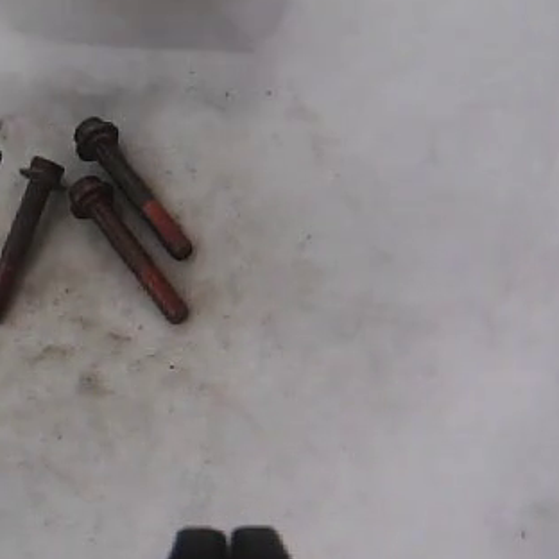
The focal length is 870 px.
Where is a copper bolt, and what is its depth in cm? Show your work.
Location: (92, 197)
Edges: (77, 182), (188, 306)
Apparent size = sqrt((188 - 77)^2 + (306 - 182)^2) = 166 px
Actual size ≈ 7.1 cm
Depth = focal length * actual size / apparent size = 870 * 7.1 / 166 = 37.2 cm
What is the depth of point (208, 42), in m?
0.381
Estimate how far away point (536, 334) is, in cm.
30.9
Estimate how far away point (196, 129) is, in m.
0.372
